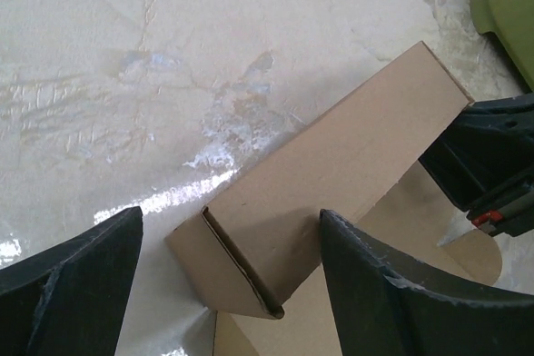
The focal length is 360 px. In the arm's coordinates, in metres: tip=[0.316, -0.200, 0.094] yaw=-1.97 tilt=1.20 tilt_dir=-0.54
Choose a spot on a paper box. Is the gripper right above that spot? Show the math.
Paper box: at (343, 152)
Going straight down, the gripper lands at: (229, 217)
Gap right in the picture ≈ 0.053 m
Gap up in the picture ≈ 0.033 m
Picture right, in the arm's axes = (cos(yaw), sin(yaw)) = (cos(-1.97), sin(-1.97)) = (-0.389, -0.921)
Picture up, in the arm's axes = (-sin(yaw), cos(yaw)) = (0.921, -0.389)
Move = gap right × picture right + gap up × picture up = 0.053 × (-0.389, -0.921) + 0.033 × (0.921, -0.389) = (0.010, -0.062) m
New position = tip + move = (0.316, -0.200) + (0.010, -0.062) = (0.326, -0.262) m
Distance to move = √(0.010² + (-0.062)²) = 0.063 m
Lined up (within 0.02 m)? 0.063 ≥ 0.02, so no
